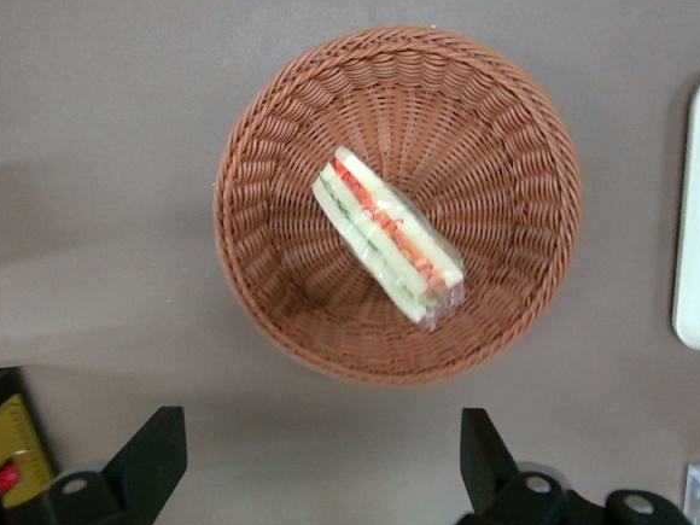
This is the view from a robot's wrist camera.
The image puts the sandwich at (389, 235) at a depth of 0.335 m.
The z-distance from the camera to pixel (156, 36) is 0.382 m.
Seen from the camera, pixel (476, 157) lies at a depth of 0.393 m.
From the look of it, the round reddish-brown basket at (275, 210) is 0.412 m from the camera.
Pixel (205, 192) sits 0.422 m from the camera.
Of pixel (45, 21) and pixel (163, 392), the one sitting further away is pixel (163, 392).
